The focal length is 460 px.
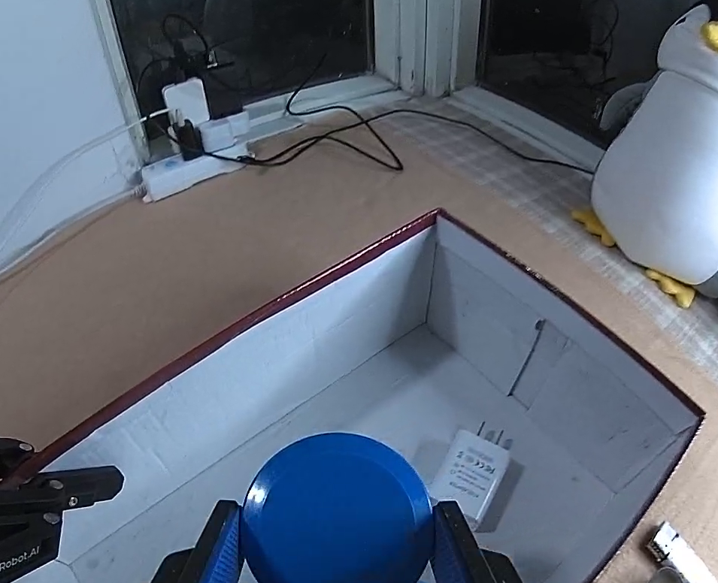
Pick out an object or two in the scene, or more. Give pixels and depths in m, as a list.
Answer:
- white charger (476,472): 0.237 m
- white tube (686,569): 0.196 m
- round blue tin (333,524): 0.102 m

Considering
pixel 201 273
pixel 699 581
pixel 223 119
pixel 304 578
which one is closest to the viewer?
pixel 304 578

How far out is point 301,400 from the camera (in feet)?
0.94

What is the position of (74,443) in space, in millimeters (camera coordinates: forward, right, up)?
(173, -128, -63)

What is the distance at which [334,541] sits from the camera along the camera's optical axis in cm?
10.0

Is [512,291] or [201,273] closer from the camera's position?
[512,291]

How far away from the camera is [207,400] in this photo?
0.728 ft

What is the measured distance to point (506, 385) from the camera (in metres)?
0.29

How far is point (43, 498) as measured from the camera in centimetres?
14.7

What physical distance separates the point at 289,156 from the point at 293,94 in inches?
5.44

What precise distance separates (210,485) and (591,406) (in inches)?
9.16

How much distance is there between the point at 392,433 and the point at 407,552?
0.18 metres

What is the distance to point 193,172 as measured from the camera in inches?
19.44

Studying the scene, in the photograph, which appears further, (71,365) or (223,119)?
(223,119)

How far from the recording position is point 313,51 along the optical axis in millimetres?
605

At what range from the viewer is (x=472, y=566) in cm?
8.0

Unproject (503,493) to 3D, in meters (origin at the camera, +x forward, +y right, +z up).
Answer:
(0.250, 0.089, -0.117)

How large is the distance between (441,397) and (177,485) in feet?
0.58
